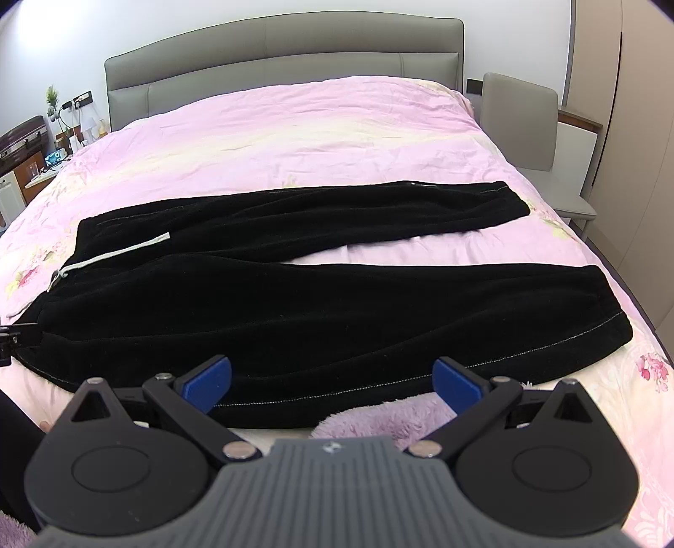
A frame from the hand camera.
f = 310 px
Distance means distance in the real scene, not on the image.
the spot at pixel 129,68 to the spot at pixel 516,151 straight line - 207.4 cm
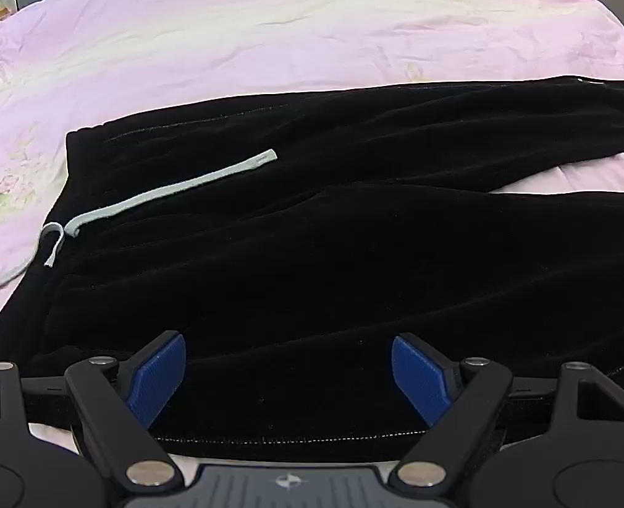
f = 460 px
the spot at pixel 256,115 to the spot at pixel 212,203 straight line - 15.4 cm
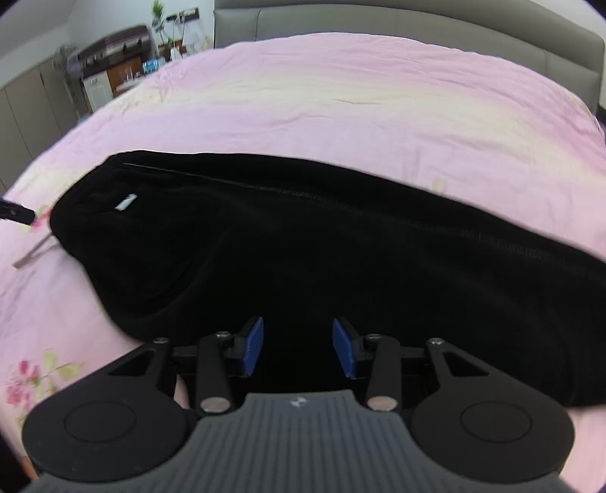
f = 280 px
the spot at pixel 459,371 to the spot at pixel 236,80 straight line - 80.9 cm
